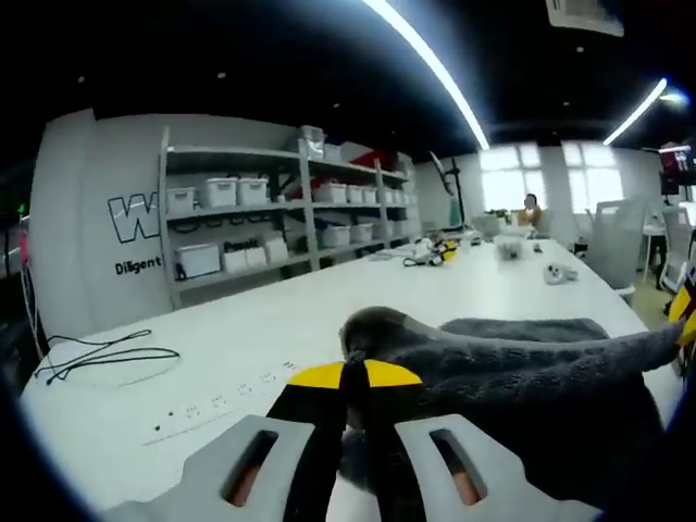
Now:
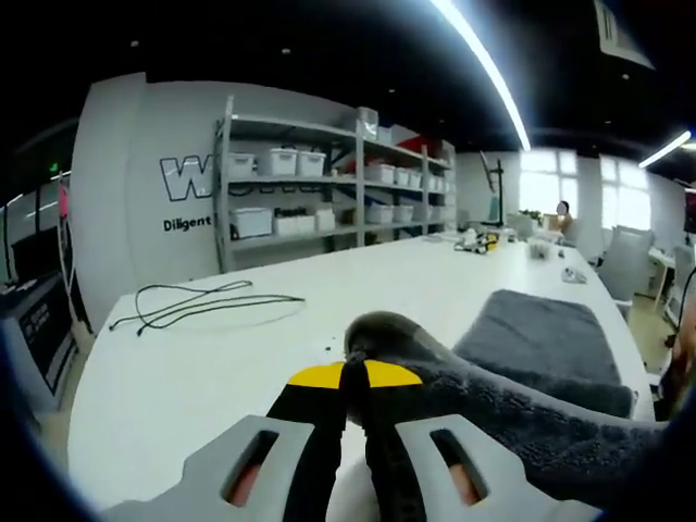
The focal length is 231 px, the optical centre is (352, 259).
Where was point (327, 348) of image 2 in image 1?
[160, 428]
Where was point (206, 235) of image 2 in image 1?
[157, 277]
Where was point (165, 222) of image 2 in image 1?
[117, 265]
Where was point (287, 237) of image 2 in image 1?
[237, 272]
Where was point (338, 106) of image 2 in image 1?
[281, 127]
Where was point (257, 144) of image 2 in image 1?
[199, 176]
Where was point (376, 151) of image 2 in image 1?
[327, 171]
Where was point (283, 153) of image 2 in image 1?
[221, 183]
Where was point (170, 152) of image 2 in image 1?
[117, 192]
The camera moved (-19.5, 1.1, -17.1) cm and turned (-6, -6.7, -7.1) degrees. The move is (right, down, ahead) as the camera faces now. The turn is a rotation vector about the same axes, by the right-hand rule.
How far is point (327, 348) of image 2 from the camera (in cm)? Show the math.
In image 1: (160, 428)
Lens distortion: too large to triangulate
Depth by eye: about 36.1 cm
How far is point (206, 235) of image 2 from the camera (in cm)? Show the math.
In image 1: (157, 277)
Lens distortion: too large to triangulate
Depth by eye: about 205.0 cm
